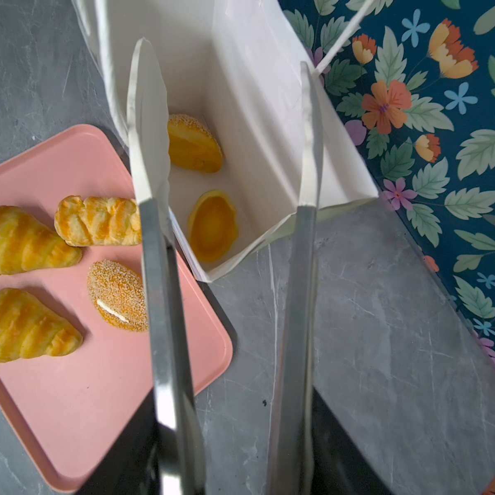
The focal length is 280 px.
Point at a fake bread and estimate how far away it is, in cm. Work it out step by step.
Position in the image: (9, 239)
Edge pixels: (7, 206), (17, 273)
Apparent span = √((17 - 7)² + (273 - 206)²) = 68 px
True span ≈ 7.8 cm
Depth = focal length × true span / apparent span = 280 × 7.8 / 68 = 32.1 cm
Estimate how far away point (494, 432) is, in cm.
45.7
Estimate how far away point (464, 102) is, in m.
0.329
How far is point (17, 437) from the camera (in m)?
0.330
